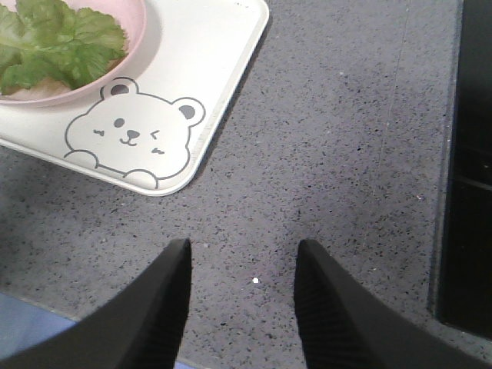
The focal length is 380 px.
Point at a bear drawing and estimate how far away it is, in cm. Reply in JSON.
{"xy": [134, 132], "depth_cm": 34.5}
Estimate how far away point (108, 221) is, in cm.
30.3
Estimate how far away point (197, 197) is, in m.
0.32
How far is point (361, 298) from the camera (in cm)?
8.3
